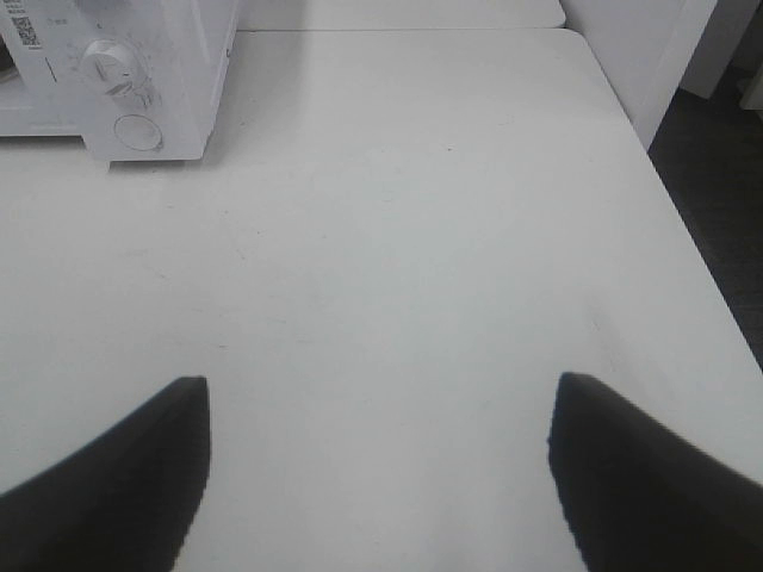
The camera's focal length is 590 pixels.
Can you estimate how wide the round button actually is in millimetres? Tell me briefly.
Around 37 millimetres, I'd say.
